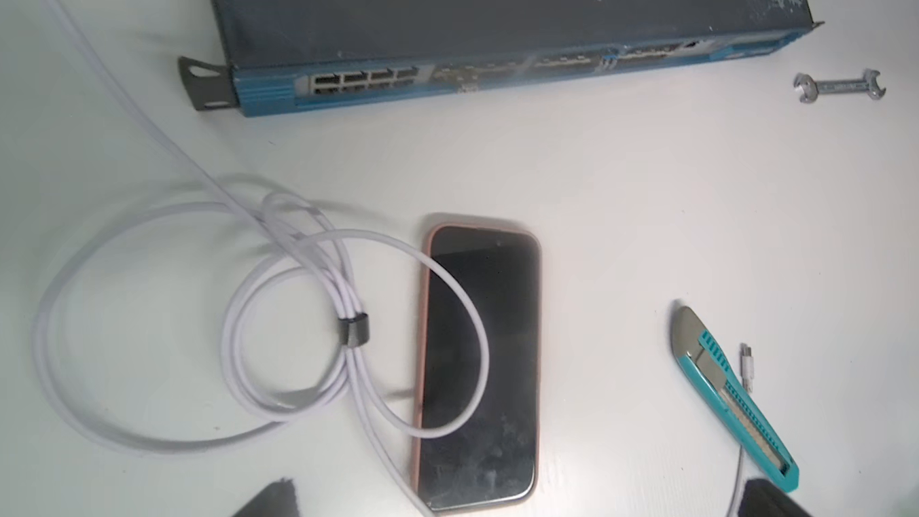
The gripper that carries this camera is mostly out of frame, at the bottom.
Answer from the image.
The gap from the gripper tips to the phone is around 175mm.
